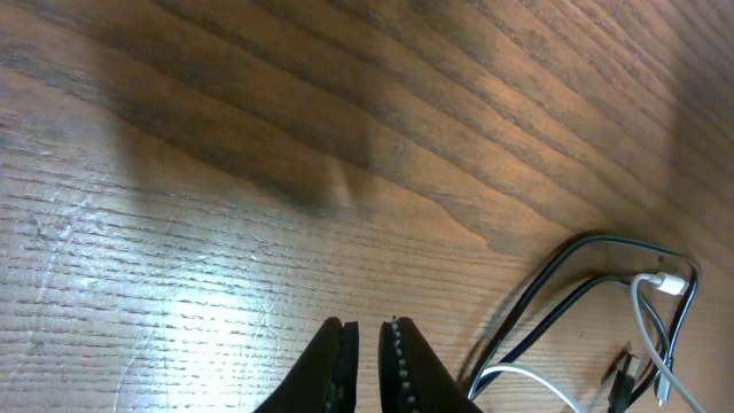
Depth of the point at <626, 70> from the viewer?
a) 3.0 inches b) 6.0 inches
b
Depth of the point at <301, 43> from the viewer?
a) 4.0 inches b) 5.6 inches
a
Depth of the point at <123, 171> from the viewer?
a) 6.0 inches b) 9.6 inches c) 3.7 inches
c
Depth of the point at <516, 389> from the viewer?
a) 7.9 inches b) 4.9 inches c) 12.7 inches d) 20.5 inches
a
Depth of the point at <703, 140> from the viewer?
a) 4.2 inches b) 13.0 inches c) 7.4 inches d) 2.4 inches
c
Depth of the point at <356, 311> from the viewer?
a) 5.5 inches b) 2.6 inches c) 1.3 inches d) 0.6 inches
a
